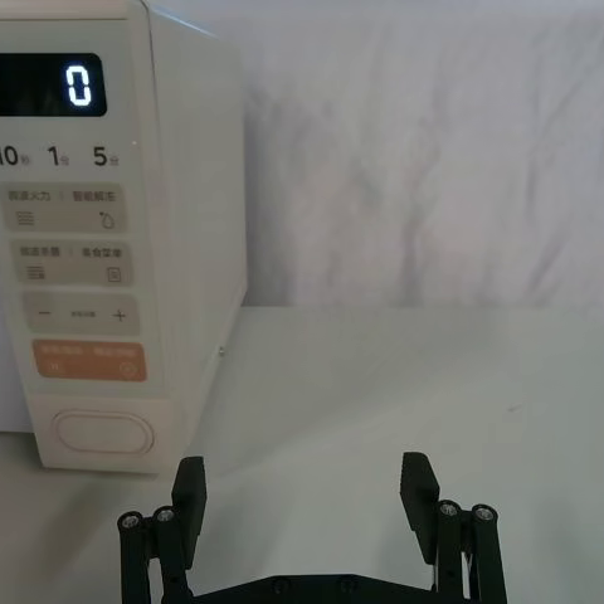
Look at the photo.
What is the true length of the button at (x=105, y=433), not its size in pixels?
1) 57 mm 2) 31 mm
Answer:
1
